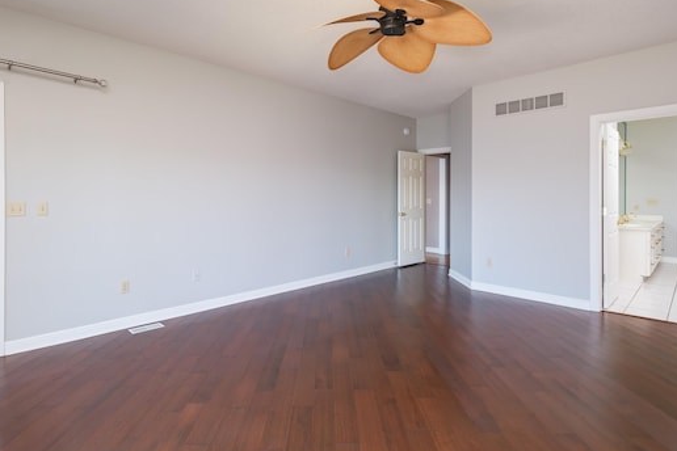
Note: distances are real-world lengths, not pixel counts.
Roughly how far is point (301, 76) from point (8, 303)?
3.64m

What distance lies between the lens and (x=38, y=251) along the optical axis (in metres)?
3.08

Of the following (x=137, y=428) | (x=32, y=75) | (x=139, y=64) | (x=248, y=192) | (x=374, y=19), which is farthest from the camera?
(x=248, y=192)

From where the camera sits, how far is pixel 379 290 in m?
5.18

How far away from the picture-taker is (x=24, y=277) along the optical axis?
301 centimetres

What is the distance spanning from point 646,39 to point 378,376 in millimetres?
3879

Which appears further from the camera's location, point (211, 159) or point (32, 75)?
point (211, 159)

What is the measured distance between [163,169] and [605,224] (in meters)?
4.79

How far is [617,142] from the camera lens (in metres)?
5.00

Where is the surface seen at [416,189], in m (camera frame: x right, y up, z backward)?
(1.41, 0.66, -7.04)

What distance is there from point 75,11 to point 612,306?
5.98 meters

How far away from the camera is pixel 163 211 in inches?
150

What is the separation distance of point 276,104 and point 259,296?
244 cm

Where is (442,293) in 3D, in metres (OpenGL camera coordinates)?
(1.35, -0.87, -5.06)

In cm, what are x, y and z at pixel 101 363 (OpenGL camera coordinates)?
(-177, -103, -283)

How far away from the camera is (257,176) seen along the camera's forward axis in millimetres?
4656

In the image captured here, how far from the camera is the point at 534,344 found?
331 centimetres

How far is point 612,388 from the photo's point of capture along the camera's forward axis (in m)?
2.54

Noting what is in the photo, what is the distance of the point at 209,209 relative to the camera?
13.8 feet

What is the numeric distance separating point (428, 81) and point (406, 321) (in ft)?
9.70

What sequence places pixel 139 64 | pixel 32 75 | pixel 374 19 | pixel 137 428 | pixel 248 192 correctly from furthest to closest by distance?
pixel 248 192 > pixel 139 64 > pixel 32 75 > pixel 374 19 > pixel 137 428

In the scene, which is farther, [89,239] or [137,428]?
[89,239]

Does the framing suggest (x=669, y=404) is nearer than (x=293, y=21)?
Yes
